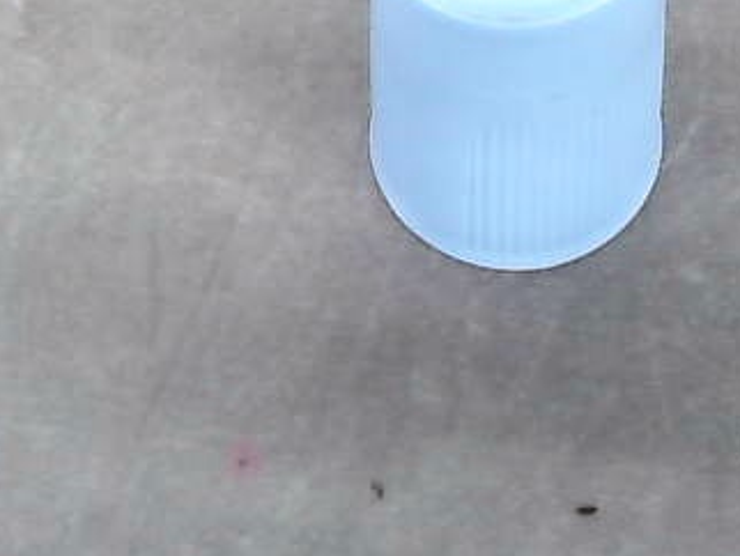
depth margin the spot at pixel (8, 37) over the spot at pixel (327, 394): 4.5 cm.
distance from camera to the spot at pixel (297, 159): 30.7 cm.
depth to the spot at pixel (359, 541): 27.3 cm.
the spot at pixel (145, 444) range from camera: 28.7 cm.
